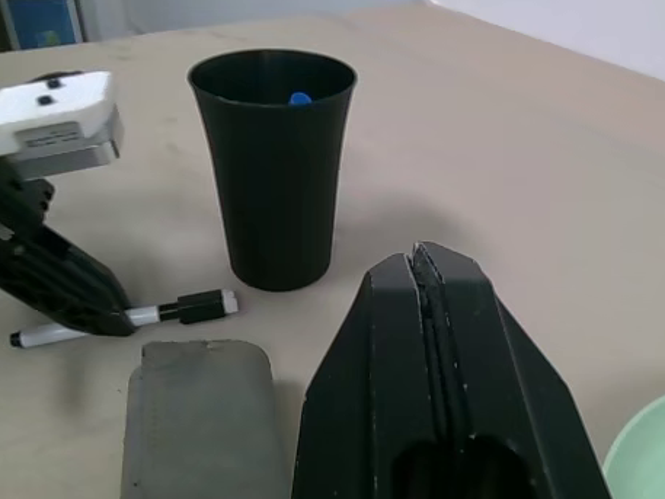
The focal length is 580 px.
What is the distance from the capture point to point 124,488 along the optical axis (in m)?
0.192

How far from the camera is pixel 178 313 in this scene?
28.8 centimetres

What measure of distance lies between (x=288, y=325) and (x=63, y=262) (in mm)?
109

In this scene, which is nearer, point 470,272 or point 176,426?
point 470,272

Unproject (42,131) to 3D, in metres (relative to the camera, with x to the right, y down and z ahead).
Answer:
(-0.105, -0.043, 0.209)

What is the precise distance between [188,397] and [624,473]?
6.62 inches

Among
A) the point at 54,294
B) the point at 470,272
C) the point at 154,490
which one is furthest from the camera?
the point at 54,294

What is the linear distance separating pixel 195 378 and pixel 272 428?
0.038 m

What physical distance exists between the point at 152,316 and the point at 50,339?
4.8 cm

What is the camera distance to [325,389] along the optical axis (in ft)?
0.217

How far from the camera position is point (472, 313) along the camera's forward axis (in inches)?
2.81

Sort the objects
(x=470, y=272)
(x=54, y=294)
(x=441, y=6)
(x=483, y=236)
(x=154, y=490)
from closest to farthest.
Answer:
(x=470, y=272)
(x=154, y=490)
(x=54, y=294)
(x=483, y=236)
(x=441, y=6)

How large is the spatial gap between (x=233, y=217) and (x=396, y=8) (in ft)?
2.209

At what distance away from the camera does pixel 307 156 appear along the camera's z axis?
0.884 ft

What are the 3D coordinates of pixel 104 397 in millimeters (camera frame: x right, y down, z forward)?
(-101, 66, 257)

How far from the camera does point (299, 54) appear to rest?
11.79 inches

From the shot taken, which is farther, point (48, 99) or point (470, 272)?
point (48, 99)

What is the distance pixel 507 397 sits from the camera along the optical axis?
0.062m

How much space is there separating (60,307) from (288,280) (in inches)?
4.37

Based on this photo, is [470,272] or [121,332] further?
[121,332]

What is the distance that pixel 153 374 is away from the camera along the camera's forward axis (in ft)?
0.748

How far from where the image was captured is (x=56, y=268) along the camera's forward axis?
0.258 metres

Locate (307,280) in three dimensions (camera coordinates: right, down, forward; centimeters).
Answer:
(-1.4, 1.7, 31.7)
